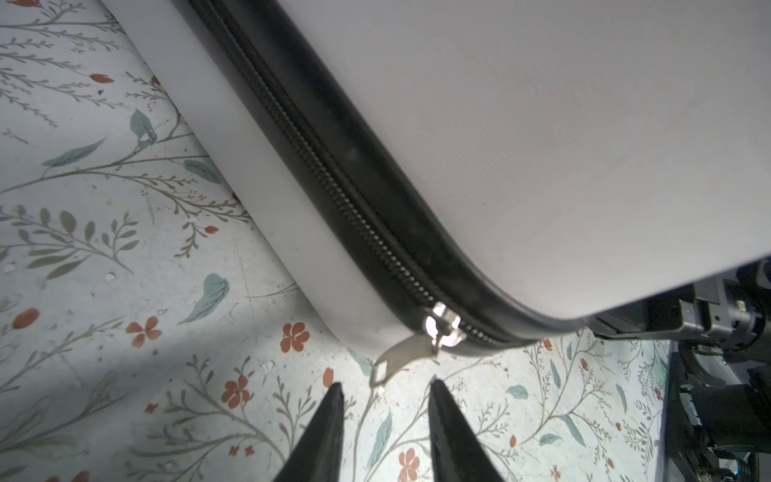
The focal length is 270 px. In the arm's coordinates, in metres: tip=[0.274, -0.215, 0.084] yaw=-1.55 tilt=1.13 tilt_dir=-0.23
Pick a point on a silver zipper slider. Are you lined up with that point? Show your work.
Silver zipper slider: pixel (443, 333)
Spot straight below the gripper: (320, 413)
Offset right in the picture ≈ 0.002 m
Offset up in the picture ≈ 0.012 m
Picture right, in the arm's axes = (cos(yaw), sin(yaw)) = (cos(-1.55), sin(-1.55)) = (0.021, -1.000)
Picture up, in the arm's axes = (-sin(yaw), cos(yaw)) = (1.000, 0.021)
Move = offset right × picture right + offset up × picture up = 0.002 × (0.021, -1.000) + 0.012 × (1.000, 0.021) = (0.012, -0.002) m
New position = tip + move = (0.274, -0.215) + (0.012, -0.002) = (0.286, -0.217) m
Length of the move = √(0.012² + (-0.002)²) = 0.012 m
Lined up (within 0.02 m)? 0.012 < 0.02, so yes
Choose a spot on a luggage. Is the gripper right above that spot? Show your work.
Luggage: pixel (488, 168)
Spot straight below the gripper: (320, 413)
Offset right in the picture ≈ -0.012 m, after correcting for the viewing angle (in raw pixels, the point is right of the landing spot)
Offset up in the picture ≈ 0.031 m
Picture right, in the arm's axes = (cos(yaw), sin(yaw)) = (cos(-1.55), sin(-1.55)) = (0.021, -1.000)
Picture up, in the arm's axes = (-sin(yaw), cos(yaw)) = (1.000, 0.021)
Move = offset right × picture right + offset up × picture up = -0.012 × (0.021, -1.000) + 0.031 × (1.000, 0.021) = (0.031, 0.013) m
New position = tip + move = (0.274, -0.215) + (0.031, 0.013) = (0.305, -0.202) m
Length of the move = √(0.031² + 0.013²) = 0.034 m
Lined up (within 0.02 m)? 0.034 ≥ 0.02, so no
